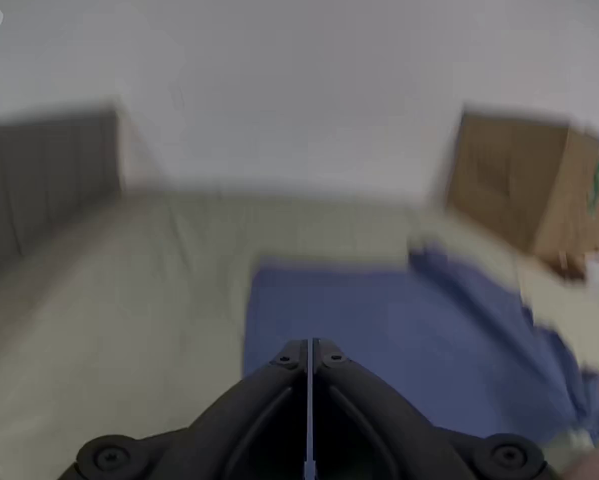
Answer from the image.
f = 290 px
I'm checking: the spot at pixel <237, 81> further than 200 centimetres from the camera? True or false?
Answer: false
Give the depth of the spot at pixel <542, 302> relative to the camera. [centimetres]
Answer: 54.4 centimetres
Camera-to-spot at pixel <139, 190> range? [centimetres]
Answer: 107.9 centimetres
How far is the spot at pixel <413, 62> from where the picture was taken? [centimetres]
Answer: 101.1 centimetres
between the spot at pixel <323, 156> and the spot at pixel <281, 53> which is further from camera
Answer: the spot at pixel <323, 156>
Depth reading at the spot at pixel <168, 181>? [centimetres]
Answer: 114.3 centimetres
